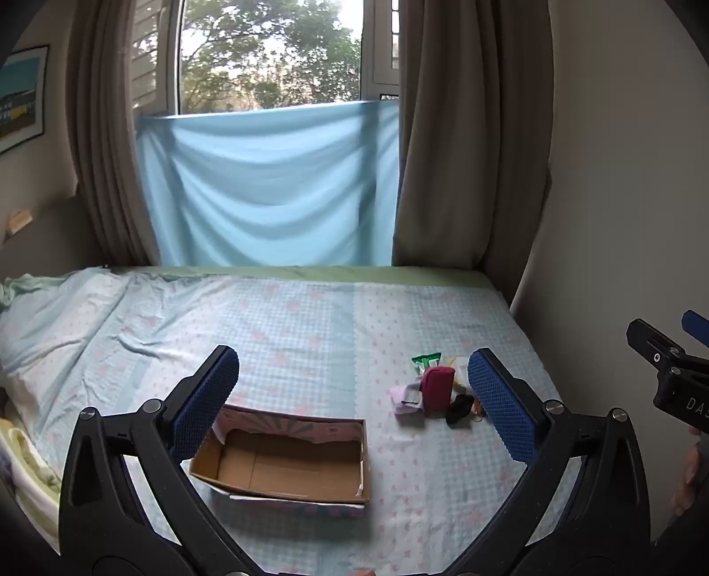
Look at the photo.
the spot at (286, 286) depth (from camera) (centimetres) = 94.8
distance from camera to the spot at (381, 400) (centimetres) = 60.2
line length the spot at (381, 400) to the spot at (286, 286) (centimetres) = 52.9
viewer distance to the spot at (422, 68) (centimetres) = 67.2
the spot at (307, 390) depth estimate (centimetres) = 61.9
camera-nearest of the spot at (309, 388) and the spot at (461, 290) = spot at (309, 388)
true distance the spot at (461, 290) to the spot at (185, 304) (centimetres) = 100.6
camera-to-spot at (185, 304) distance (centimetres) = 84.9
